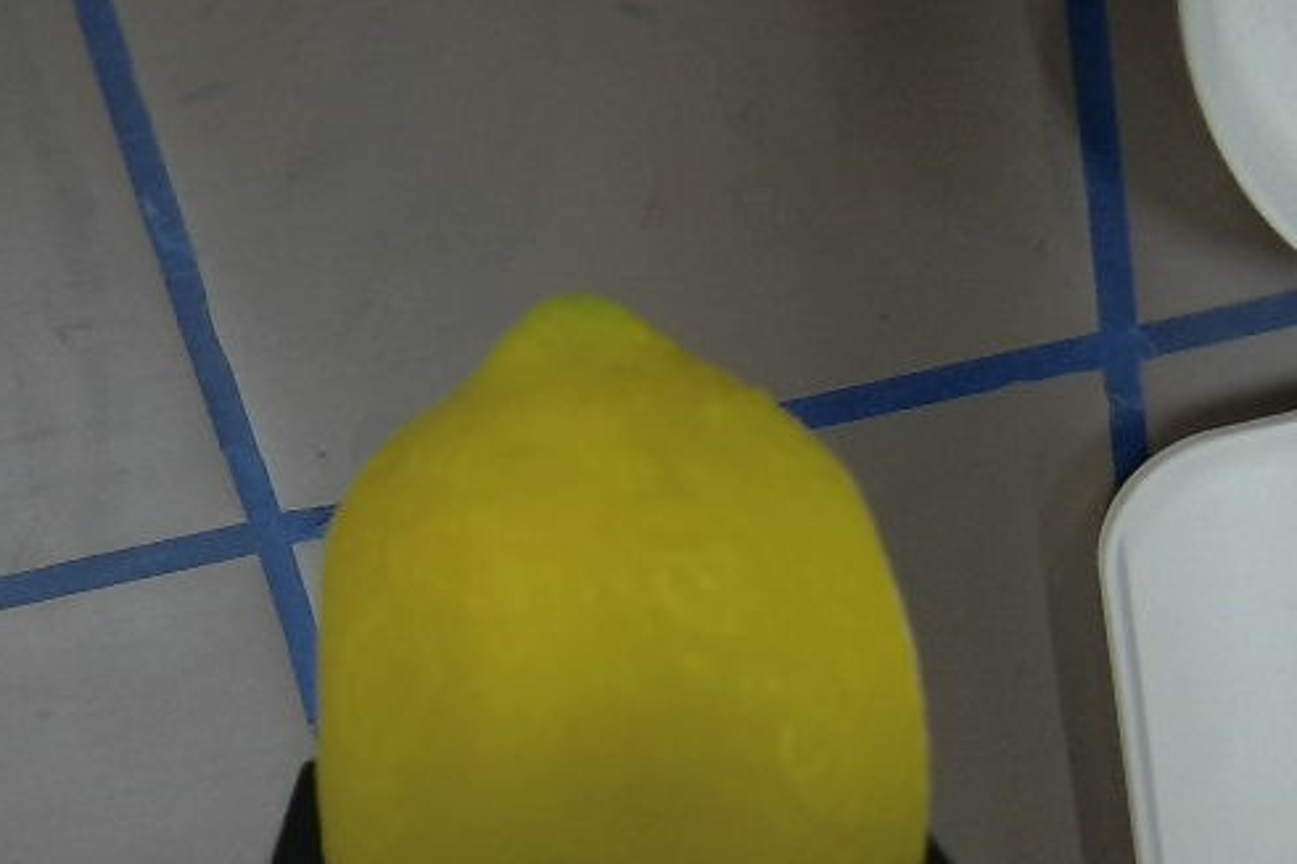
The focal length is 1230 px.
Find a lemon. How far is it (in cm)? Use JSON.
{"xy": [627, 746], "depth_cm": 11.2}
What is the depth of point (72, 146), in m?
0.31
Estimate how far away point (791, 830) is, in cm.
11.2
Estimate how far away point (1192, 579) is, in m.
0.34
